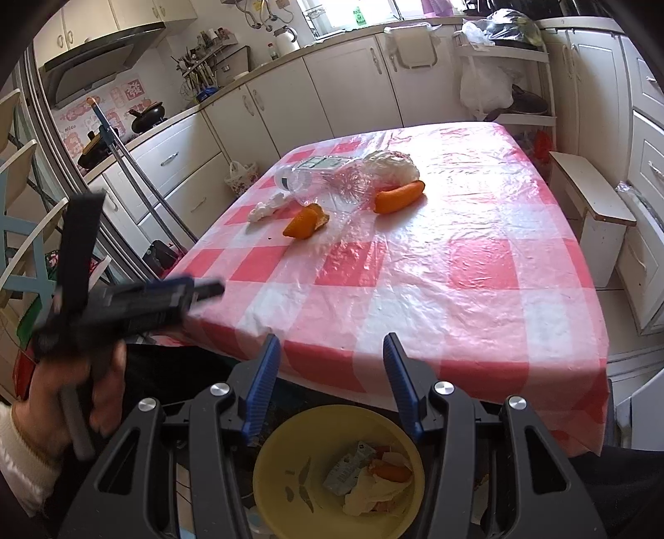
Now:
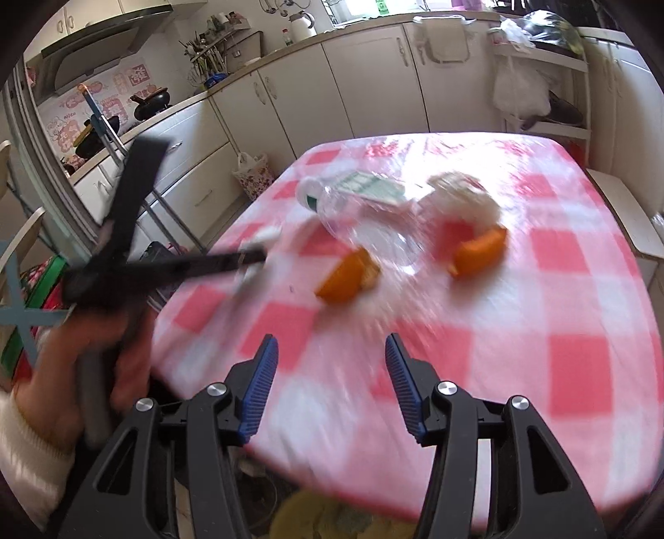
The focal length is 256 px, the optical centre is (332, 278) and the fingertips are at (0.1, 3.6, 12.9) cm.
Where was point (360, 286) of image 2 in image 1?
[315, 229]
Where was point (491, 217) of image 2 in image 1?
[410, 176]
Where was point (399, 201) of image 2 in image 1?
[335, 168]
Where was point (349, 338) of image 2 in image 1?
[304, 257]
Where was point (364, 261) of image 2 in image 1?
[318, 212]
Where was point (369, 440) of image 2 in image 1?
[312, 308]
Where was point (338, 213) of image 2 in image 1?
[299, 183]
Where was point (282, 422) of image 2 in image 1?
[255, 309]
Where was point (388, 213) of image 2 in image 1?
[331, 178]
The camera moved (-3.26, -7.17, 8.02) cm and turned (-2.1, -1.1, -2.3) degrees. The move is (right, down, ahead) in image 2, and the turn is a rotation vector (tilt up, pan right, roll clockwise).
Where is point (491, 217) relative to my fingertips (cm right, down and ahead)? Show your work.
In image 1: (410, 176)
Lens distortion: too large to triangulate
Depth ≈ 17.5 cm
Right of the camera ≈ 13.0 cm
Down from the camera ≈ -5.0 cm
From the fingertips = (right, down, depth) - fingertips = (13.0, -5.0, 17.5) - (0.1, 3.6, 12.9) = (12.9, -8.6, 4.6) cm
Would closing now pinch that exact spot? no
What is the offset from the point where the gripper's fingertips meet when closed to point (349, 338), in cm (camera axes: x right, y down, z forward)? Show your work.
In image 1: (304, 257)
Lens distortion: small
With the camera's turn undone = (304, 257) rotated by (2.1, 1.1, 2.3) degrees = (310, 247)
Shift in y = 247 - 338 = -91 px
Pixels from centre = 247 - 278 = -31 px
Depth = (focal length * move down - pixels from centre * move ahead) / shift = (256 * (-7.17) - (-31) * 8.02) / (-91) = (-1835.52 - (-248.62)) / (-91) = -1586.9 / (-91) = 17.4 cm
Right of the camera = (x - centre x) * depth / focal length = (349 - 332) * 17.4 / 256 = 1.2 cm
Down from the camera = (y - centre y) * depth / focal length = (338 - 278) * 17.4 / 256 = 4.1 cm
From the fingertips = (right, down, depth) - fingertips = (1.2, 4.1, 17.4) - (0.1, 3.6, 12.9) = (1.1, 0.5, 4.5) cm
Would closing now pinch that exact spot? no
